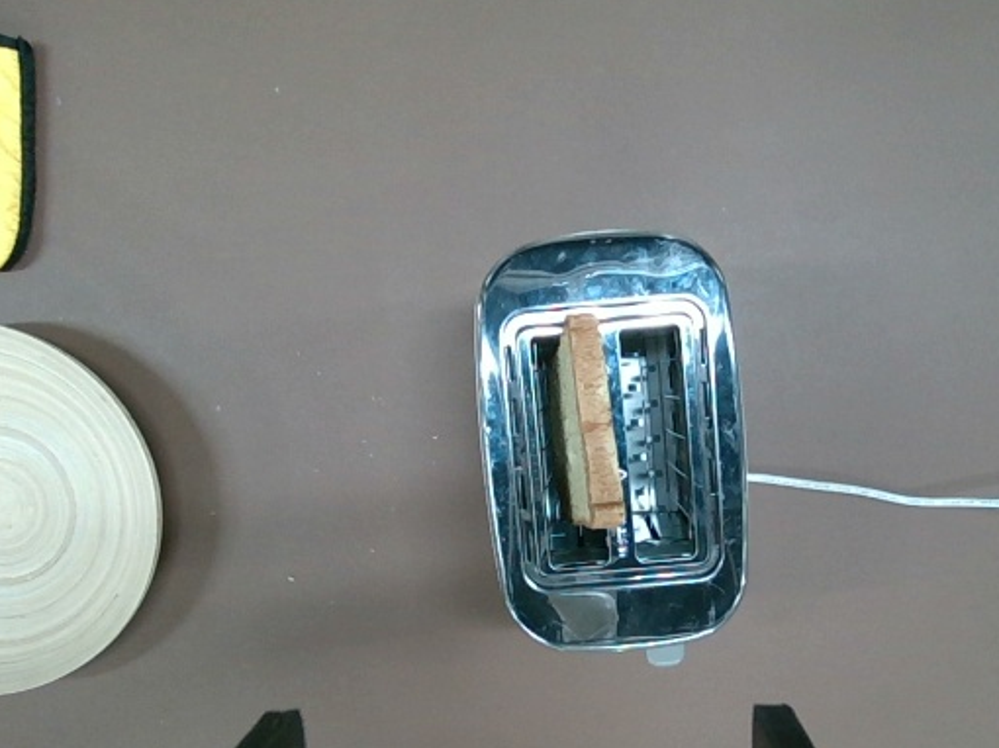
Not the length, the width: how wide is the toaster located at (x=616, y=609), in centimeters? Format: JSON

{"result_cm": 15.6}

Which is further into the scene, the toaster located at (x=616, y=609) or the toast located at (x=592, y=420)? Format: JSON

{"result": "toaster"}

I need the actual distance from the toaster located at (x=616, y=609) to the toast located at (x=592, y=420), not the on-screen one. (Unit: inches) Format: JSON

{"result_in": 5.8}

